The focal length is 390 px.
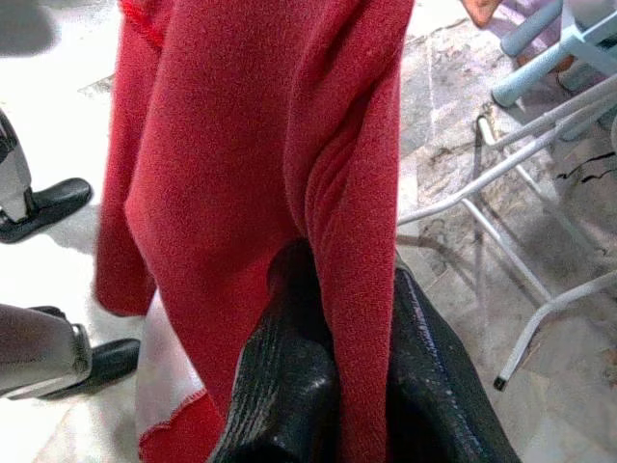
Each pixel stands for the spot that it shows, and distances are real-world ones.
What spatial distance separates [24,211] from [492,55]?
1.37 meters

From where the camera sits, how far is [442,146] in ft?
3.62

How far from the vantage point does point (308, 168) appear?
6.6cm

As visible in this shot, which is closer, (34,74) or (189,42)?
(189,42)

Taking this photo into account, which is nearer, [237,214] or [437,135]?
[237,214]

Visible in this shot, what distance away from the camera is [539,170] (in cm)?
118.1

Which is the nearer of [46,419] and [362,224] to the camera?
[362,224]

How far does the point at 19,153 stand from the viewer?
554 millimetres

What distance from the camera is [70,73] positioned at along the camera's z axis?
0.88 meters

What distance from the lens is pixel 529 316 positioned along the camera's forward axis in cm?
100.6

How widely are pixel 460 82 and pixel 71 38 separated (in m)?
1.06

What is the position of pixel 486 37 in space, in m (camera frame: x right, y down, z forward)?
(0.597, -0.634, 1.312)

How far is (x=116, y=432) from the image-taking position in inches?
27.43

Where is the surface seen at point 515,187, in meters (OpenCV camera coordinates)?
(0.597, -0.111, 1.129)

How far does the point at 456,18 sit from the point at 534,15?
22.9 cm

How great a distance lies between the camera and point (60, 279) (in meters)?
0.74

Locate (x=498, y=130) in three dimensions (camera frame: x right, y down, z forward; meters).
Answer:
(0.579, -0.290, 1.188)

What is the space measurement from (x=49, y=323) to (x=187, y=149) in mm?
413

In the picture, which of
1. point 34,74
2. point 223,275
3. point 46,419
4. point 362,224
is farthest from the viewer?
point 34,74

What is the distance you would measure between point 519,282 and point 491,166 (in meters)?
0.34

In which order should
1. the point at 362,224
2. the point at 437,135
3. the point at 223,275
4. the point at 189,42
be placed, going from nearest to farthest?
1. the point at 362,224
2. the point at 189,42
3. the point at 223,275
4. the point at 437,135

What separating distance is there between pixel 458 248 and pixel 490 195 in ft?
0.67

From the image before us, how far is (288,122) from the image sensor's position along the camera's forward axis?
68mm
